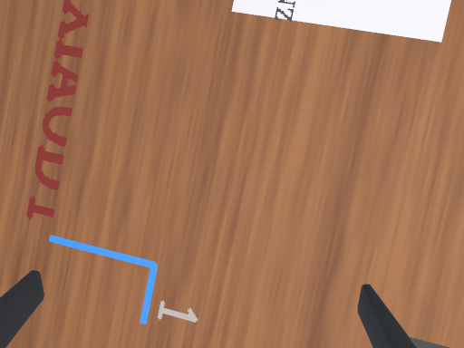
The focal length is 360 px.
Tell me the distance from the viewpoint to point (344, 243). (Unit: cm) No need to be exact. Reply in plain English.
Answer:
Looking through the camera, point (344, 243) is about 12 cm away.
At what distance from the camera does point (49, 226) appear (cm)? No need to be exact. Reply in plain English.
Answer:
The camera is separated from point (49, 226) by 14 cm.
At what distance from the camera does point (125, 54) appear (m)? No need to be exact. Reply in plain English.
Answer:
The distance between the lens and point (125, 54) is 0.13 m.
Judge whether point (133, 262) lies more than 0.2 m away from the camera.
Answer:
No
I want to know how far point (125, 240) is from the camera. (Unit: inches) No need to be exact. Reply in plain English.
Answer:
Looking through the camera, point (125, 240) is about 5 in away.
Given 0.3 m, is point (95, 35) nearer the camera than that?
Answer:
Yes
